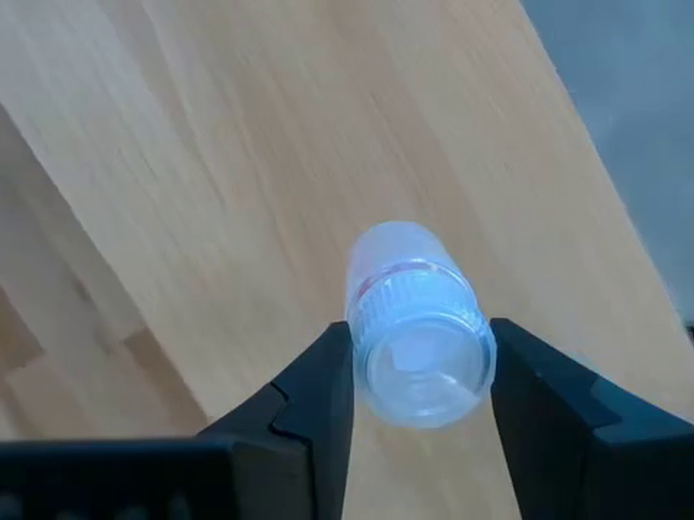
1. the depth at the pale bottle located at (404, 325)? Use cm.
9.3 centimeters
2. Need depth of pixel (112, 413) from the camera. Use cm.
32.1 centimeters
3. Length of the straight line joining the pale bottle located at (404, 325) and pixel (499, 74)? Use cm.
13.8 centimeters
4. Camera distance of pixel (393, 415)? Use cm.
9.8 centimeters
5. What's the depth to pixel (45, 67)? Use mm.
172 millimeters
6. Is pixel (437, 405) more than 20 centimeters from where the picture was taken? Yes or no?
No
